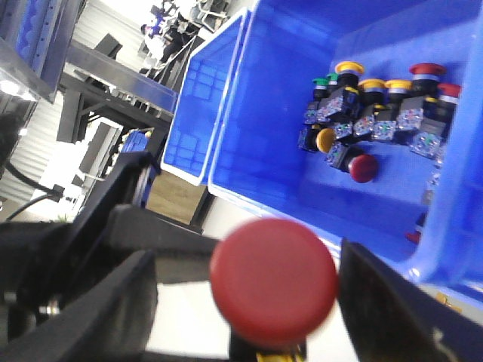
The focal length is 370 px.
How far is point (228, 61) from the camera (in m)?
0.96
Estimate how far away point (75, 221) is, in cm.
16.9
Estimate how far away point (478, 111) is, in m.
0.21
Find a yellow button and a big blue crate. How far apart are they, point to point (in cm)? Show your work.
Yellow button: pixel (326, 137), depth ~ 56.4 cm
Big blue crate: pixel (213, 62), depth ~ 100.6 cm
Difference across the image ~ 31.7 cm
Depth difference = 100.6 - 56.4 = 44.2 cm
Straight-line distance = sqrt(difference across the image**2 + depth difference**2) = sqrt(31.7**2 + 44.2**2) = 54.4 cm
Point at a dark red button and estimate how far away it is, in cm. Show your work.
Position in the image: (364, 165)
Edge pixels: (349, 173), (378, 163)
Size in the image = sqrt((378 - 349)**2 + (173 - 163)**2) = 31 px
Physical size ~ 4.0 cm
Distance from the camera = focal length * physical size / size in the image = 370 * 4.0 / 31 = 47.7 cm
